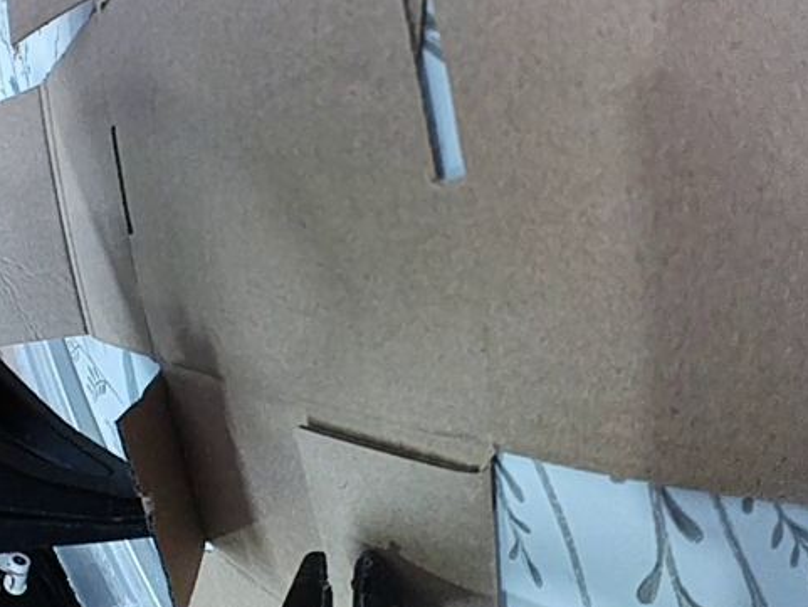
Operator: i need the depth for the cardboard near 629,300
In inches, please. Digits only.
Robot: 2.1
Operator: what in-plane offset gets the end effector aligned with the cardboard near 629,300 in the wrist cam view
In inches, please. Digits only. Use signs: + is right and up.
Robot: (1.2, 2.4)
